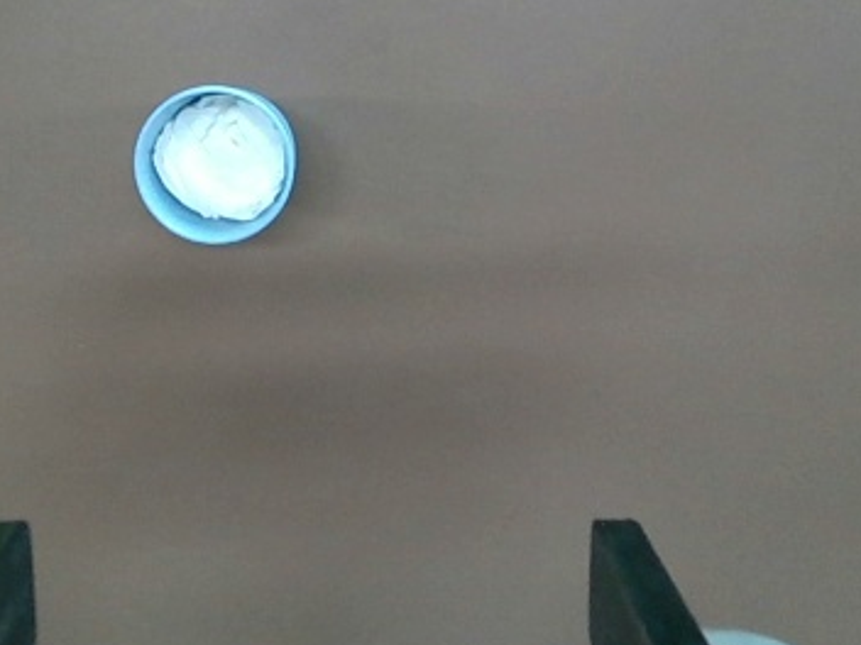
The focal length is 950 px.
Am I, at my fingertips, closer than 70 centimetres to the sky-blue cup at (174, 216)?

Yep

